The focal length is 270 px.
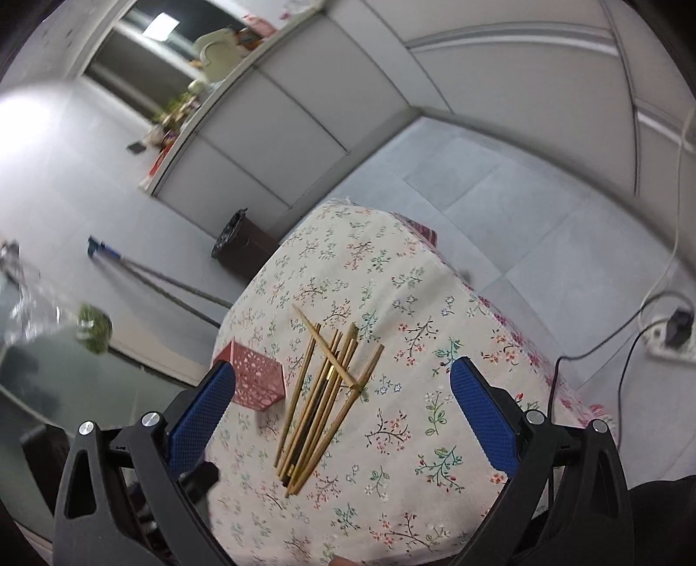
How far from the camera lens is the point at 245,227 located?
115.0cm

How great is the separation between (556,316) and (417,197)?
61.0 cm

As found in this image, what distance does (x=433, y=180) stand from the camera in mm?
842

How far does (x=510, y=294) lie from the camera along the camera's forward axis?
1.618 feet

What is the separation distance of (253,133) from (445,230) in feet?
3.13

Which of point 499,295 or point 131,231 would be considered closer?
point 499,295

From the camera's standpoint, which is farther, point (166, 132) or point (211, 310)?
point (166, 132)

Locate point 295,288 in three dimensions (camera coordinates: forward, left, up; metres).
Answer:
(0.519, 0.094, -0.002)

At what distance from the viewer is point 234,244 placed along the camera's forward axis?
44.40 inches

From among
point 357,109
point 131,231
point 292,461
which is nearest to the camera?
point 292,461

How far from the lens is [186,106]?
1251 mm

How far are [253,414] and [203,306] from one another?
0.72 meters

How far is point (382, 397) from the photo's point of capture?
28.7 centimetres

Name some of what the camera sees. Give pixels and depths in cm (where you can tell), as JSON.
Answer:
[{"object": "pink perforated holder", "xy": [255, 379], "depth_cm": 37.5}, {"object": "dark waste bin", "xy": [242, 240], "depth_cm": 113.7}, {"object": "cable", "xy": [671, 335]}, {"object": "flowered tablecloth", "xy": [404, 304], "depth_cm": 32.0}, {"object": "mop", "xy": [144, 278], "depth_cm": 71.4}]

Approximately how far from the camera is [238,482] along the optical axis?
359mm

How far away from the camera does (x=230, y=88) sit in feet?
2.86

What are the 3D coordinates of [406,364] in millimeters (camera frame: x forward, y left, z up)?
(289, -71, -86)

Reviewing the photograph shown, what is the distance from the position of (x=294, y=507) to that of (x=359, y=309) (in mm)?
304
